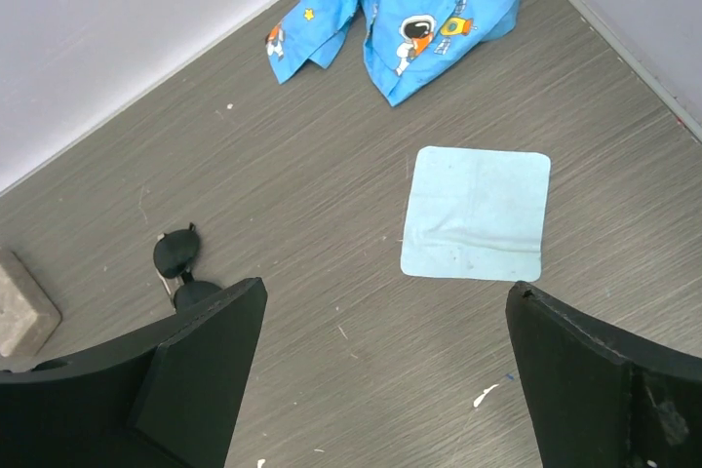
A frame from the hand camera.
<question>lateral delta fingertips to the blue cloth located at (421,31)</question>
<answer>3.8 centimeters to the right.</answer>
<question>Where along the depth axis is the blue cloth located at (421,31), counting from the camera?</question>
<answer>45.0 centimeters.</answer>
